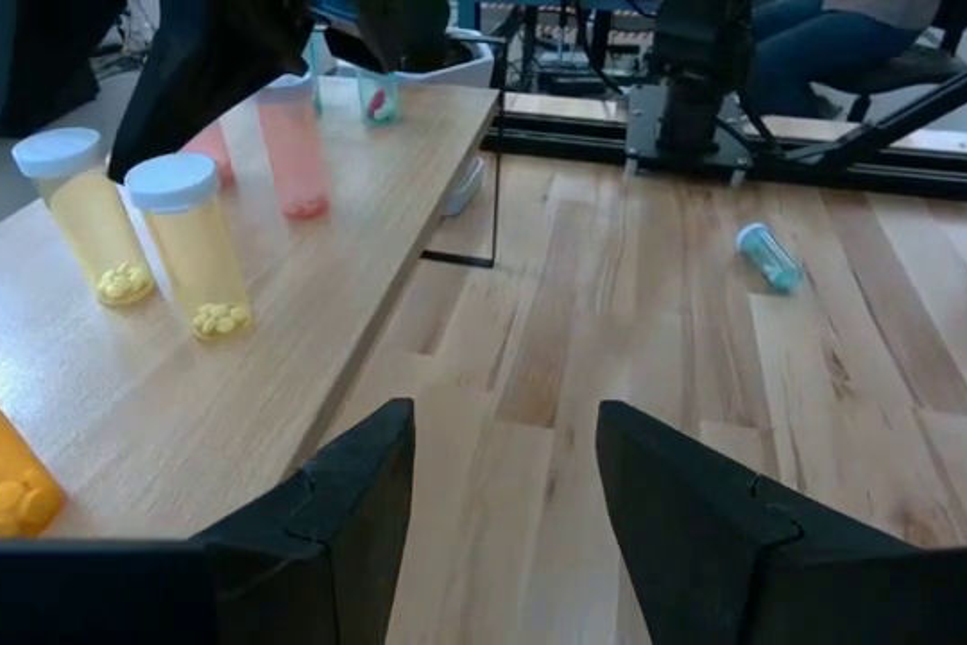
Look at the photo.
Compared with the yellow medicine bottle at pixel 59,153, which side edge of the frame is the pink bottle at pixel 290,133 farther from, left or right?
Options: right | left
left
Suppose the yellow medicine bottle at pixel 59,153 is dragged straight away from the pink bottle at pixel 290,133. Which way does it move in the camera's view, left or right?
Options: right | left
left
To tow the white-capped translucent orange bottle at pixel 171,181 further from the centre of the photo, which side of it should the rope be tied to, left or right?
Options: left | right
left
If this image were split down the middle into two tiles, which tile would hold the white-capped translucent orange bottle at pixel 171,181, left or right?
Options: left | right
left
